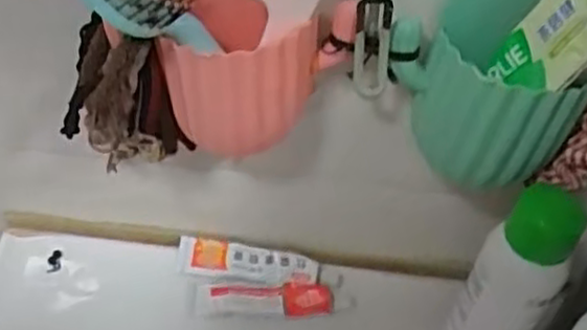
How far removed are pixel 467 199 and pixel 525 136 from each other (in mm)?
122

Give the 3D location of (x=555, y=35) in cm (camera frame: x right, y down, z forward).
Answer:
(12.6, -6.3, 39.5)

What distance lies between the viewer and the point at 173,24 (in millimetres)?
386

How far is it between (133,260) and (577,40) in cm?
32.5

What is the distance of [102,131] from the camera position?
45.9cm

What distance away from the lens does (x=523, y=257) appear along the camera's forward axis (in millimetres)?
429

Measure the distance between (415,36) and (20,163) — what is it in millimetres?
279

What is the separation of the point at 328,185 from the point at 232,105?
0.13 m

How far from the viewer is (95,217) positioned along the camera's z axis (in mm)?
562

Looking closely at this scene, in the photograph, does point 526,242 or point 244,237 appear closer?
point 526,242

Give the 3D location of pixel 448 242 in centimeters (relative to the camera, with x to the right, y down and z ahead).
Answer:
(10.7, 5.4, 56.1)

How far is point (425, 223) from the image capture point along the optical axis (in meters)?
0.55

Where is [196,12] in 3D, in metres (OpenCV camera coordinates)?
(-0.051, -0.080, 0.407)

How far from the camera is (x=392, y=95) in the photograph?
0.47 meters

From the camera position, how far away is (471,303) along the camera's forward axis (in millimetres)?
462

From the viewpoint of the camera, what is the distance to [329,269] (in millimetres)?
556

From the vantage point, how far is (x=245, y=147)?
45.5 centimetres

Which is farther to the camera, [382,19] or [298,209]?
[298,209]

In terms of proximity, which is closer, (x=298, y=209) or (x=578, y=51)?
(x=578, y=51)

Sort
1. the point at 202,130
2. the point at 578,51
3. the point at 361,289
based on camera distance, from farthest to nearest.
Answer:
the point at 361,289
the point at 202,130
the point at 578,51

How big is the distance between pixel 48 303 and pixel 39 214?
7.8 cm

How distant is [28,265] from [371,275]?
23.8 cm

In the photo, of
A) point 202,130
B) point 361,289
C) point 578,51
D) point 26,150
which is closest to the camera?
point 578,51
